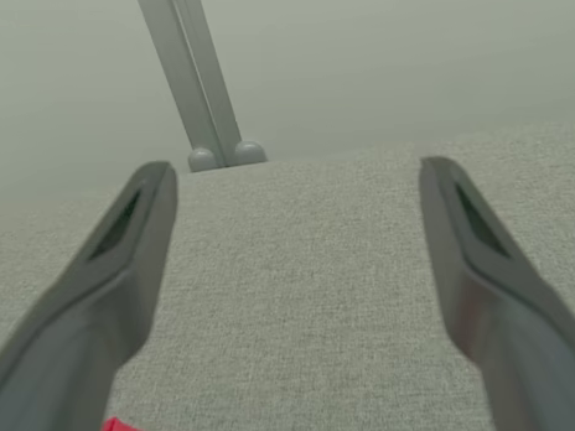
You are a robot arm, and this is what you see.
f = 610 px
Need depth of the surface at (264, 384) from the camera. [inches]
11.5in or so.
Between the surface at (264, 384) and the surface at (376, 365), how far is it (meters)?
I get 0.051m.
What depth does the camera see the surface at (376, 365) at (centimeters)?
Maybe 28.7cm.
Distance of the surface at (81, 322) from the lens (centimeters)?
About 8.0cm.
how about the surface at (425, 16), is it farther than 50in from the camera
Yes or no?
No
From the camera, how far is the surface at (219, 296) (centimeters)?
The surface at (219, 296) sits about 35.0cm away.
